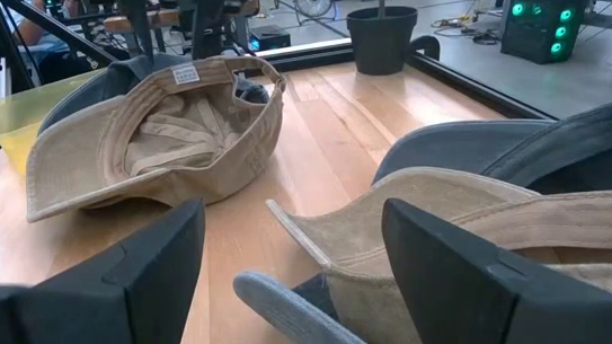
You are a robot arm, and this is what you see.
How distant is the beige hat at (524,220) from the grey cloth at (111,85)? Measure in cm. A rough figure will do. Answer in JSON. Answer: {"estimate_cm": 43}
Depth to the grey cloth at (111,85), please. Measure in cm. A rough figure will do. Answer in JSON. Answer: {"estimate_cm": 45}
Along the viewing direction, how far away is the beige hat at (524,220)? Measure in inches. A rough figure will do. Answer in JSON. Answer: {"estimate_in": 8}
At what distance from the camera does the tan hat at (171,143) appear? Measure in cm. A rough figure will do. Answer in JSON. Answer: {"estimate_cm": 40}
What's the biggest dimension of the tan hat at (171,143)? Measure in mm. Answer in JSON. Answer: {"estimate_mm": 268}
